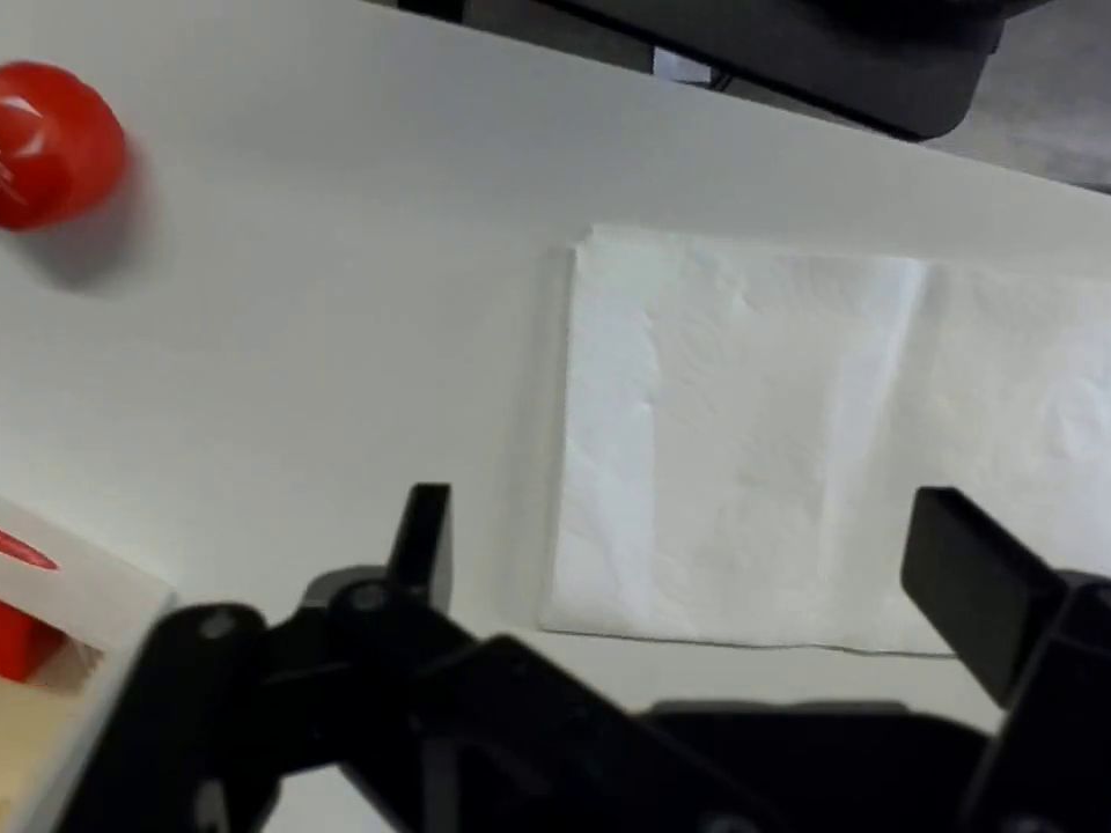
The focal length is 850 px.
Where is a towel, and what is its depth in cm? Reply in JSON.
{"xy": [765, 463], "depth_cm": 38.4}
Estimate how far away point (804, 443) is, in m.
0.384
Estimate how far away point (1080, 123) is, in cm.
129.0
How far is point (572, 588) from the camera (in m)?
0.381
